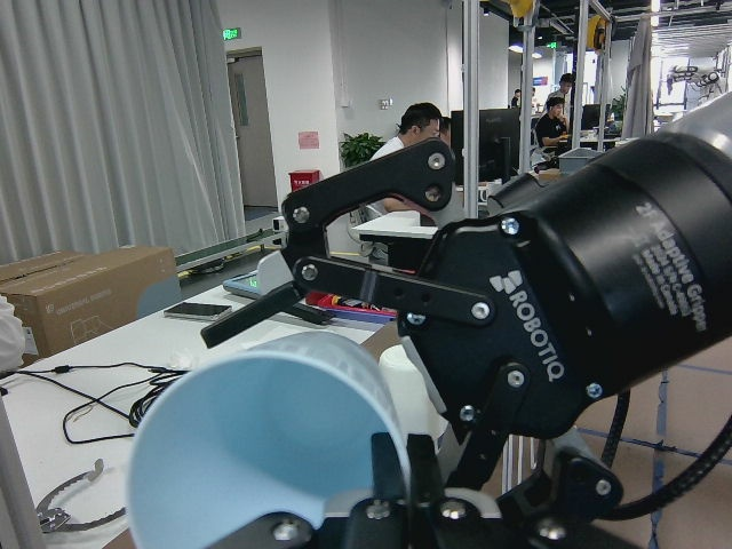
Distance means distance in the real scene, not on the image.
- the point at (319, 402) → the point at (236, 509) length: 51 mm
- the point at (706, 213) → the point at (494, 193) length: 71 mm
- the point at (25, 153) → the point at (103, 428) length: 3003 mm
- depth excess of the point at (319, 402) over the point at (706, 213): 65 mm
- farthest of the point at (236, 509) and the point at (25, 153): The point at (25, 153)
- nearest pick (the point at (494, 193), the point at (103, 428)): The point at (494, 193)
